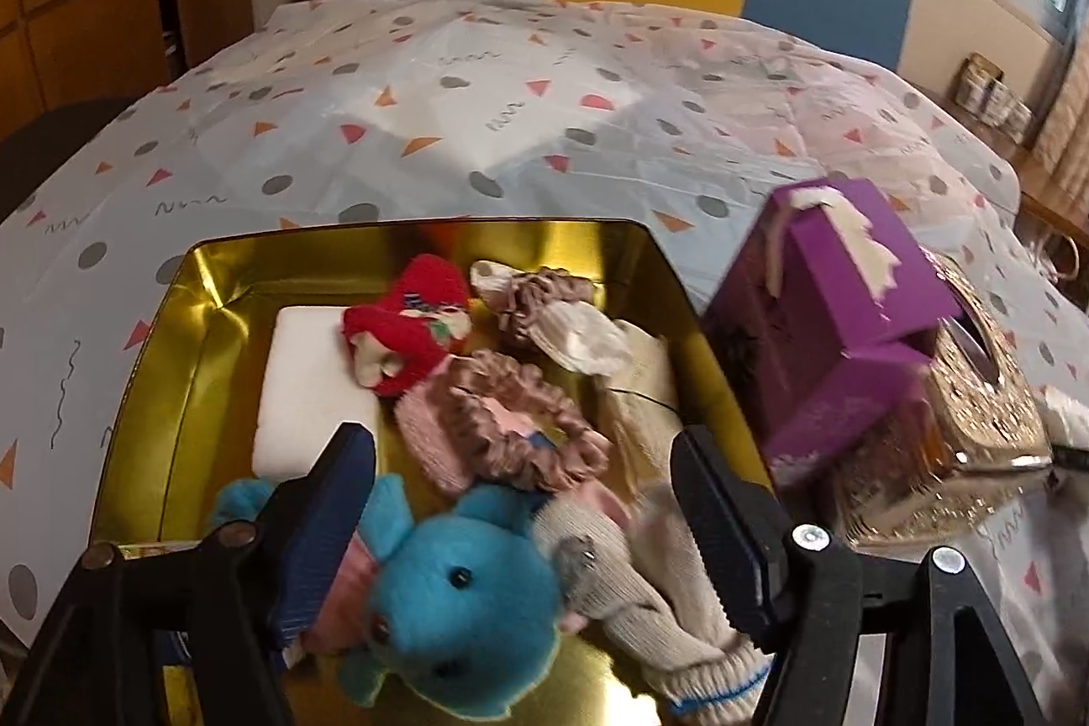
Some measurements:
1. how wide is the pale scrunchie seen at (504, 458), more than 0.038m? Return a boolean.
True
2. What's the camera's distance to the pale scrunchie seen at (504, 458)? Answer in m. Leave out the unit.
0.186
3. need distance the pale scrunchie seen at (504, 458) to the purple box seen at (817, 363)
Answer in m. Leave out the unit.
0.127
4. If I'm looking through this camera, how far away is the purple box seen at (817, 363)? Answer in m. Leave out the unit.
0.177
